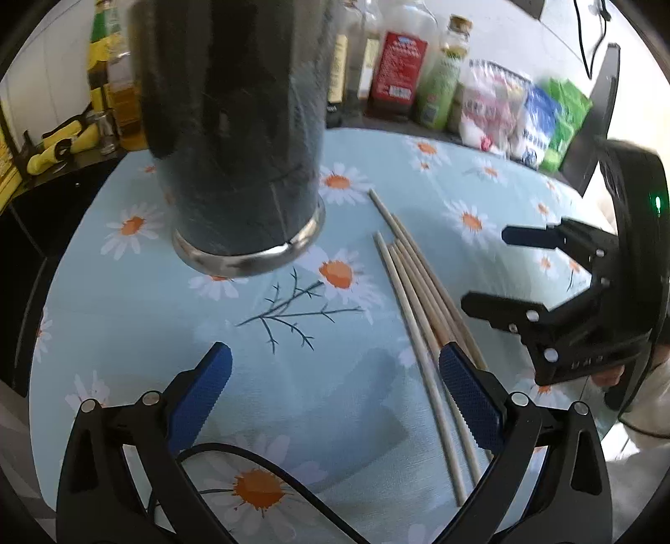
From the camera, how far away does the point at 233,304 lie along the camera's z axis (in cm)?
14.4

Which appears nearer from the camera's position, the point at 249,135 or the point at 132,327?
the point at 249,135

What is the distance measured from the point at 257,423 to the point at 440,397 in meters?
0.101

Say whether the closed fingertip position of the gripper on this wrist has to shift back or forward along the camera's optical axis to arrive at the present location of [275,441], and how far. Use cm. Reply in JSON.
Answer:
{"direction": "back", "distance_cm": 2.5}

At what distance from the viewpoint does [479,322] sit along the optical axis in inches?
6.27

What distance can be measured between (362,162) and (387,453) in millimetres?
253

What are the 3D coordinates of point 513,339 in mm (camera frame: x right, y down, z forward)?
(133, 50, 154)

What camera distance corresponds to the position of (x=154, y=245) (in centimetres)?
15.9

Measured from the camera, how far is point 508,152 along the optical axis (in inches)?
13.38

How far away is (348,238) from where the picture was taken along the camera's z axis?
186 millimetres

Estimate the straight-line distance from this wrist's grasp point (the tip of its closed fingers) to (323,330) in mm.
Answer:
14

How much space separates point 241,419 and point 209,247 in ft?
0.330

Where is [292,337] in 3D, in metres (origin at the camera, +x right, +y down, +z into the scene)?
(-0.023, 0.036, 0.139)

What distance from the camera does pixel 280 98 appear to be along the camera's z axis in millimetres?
84

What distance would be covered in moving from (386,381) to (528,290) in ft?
0.530

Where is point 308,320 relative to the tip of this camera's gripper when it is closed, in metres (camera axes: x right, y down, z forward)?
(-0.014, -0.007, 0.015)

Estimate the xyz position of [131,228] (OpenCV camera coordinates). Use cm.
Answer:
(-17.0, -3.7, 16.5)

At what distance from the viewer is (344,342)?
0.141 meters

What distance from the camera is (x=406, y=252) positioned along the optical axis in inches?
7.24

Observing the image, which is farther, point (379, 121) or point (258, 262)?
point (379, 121)

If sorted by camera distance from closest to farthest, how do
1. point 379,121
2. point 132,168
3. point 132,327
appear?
point 132,327, point 132,168, point 379,121

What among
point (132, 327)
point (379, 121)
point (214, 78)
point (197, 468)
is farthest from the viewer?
point (379, 121)

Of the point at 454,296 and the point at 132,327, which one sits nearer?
the point at 132,327

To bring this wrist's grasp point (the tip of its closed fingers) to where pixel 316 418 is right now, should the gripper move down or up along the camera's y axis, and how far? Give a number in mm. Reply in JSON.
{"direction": "down", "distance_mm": 39}

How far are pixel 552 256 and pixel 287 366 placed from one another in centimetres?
30.4

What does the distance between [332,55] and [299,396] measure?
17.0 cm

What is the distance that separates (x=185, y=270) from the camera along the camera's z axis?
0.152m
